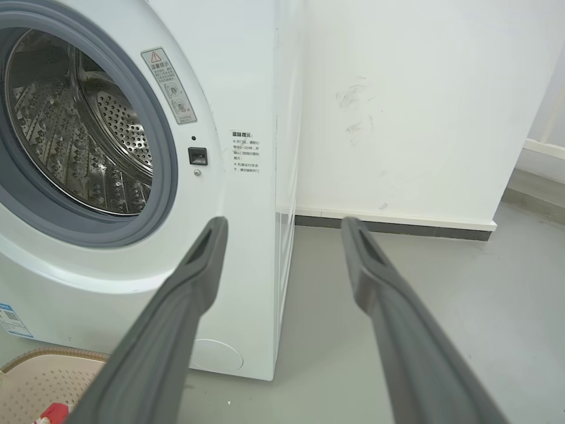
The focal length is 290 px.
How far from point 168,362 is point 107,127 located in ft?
2.925

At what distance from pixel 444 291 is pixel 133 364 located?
92.3cm

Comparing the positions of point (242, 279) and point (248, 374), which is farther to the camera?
point (248, 374)

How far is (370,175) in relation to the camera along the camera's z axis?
95.1cm

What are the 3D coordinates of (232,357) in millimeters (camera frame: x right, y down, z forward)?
(-95, 275, 548)

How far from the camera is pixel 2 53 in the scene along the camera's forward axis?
38.8 centimetres

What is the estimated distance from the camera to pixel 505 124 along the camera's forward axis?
818 mm

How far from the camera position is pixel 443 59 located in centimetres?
75.9

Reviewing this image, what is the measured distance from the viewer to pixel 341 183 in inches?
38.70

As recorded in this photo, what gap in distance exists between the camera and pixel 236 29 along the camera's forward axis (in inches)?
10.48

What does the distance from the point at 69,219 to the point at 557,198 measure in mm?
1678

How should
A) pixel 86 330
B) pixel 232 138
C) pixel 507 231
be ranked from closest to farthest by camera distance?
pixel 232 138, pixel 86 330, pixel 507 231

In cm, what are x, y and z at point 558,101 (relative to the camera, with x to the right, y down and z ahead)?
(116.9, -46.8, 118.8)

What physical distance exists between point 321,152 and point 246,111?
66.2cm

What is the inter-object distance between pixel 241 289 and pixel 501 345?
654 mm

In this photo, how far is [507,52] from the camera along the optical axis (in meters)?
0.729

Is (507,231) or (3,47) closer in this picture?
(3,47)

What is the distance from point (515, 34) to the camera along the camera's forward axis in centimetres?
70.6

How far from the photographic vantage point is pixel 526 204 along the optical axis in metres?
1.224

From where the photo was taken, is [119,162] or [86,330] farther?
[119,162]

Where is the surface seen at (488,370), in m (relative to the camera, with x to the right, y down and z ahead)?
(0.449, 0.344, 0.623)

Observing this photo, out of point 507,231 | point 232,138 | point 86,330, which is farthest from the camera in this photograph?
point 507,231

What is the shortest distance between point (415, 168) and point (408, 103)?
0.665ft
